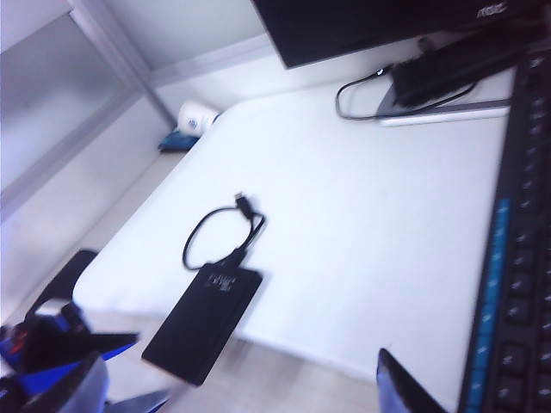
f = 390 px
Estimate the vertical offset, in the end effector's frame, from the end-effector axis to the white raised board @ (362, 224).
down 13.7 centimeters

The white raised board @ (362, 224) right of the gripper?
yes

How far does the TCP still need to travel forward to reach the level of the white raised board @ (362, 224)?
26.1 centimeters

